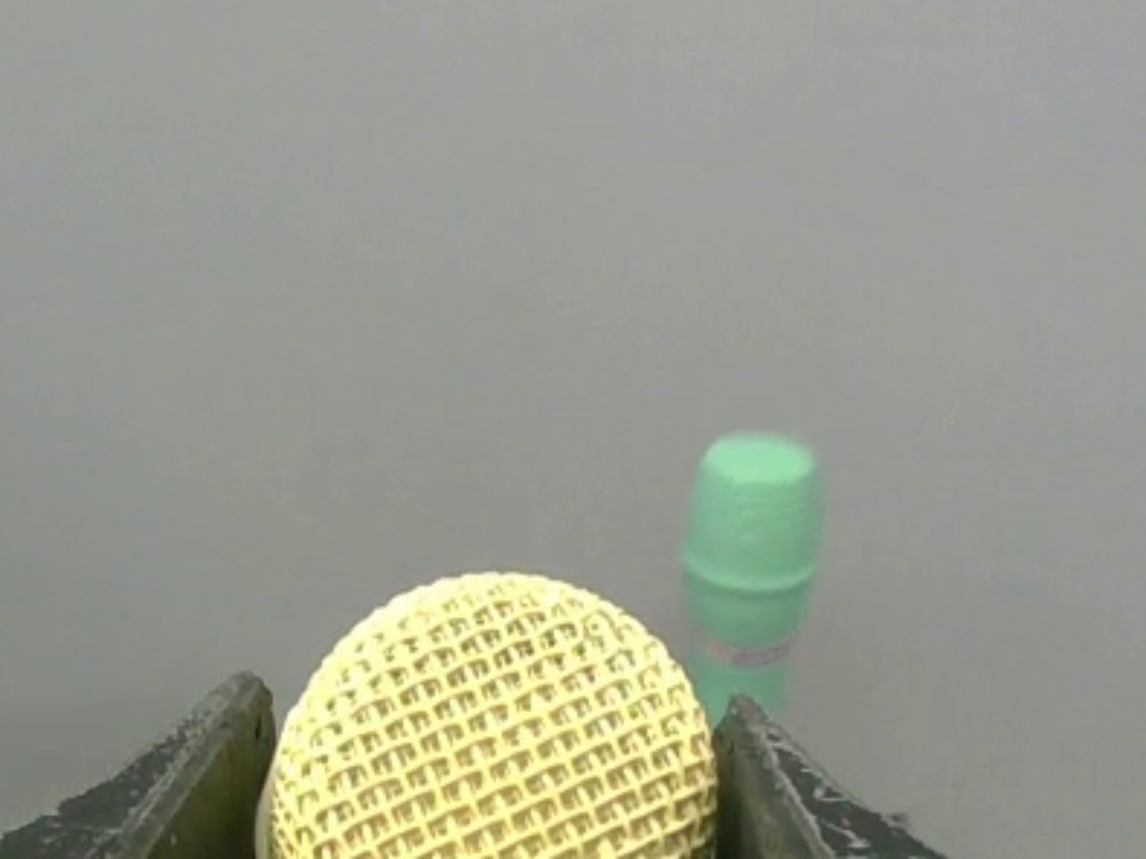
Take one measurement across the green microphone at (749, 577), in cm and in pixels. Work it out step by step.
Physical size ≈ 4.2 cm
Endpoints: (682, 567), (811, 588)
Apparent size = sqrt((811 - 682)^2 + (588 - 567)^2) = 131 px
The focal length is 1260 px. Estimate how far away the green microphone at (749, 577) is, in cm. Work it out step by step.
Depth = focal length * physical size / apparent size = 1260 * 4.2 / 131 = 40.4 cm
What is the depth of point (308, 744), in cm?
12.1
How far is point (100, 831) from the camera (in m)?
0.097
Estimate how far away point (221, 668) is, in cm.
64.1
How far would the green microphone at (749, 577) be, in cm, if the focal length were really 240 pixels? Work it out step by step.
Depth = focal length * physical size / apparent size = 240 * 4.2 / 131 = 7.7 cm
